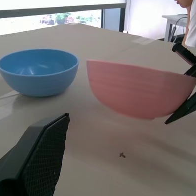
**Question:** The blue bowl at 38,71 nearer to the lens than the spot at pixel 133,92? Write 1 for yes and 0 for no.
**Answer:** 0

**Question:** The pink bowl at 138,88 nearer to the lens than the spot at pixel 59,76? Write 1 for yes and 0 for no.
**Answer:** 1

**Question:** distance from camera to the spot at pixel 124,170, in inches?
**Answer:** 8.4 inches

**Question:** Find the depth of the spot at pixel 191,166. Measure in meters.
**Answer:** 0.215 meters

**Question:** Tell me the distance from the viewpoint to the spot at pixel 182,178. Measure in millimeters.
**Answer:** 203 millimeters

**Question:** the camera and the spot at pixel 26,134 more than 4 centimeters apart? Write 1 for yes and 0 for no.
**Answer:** 1

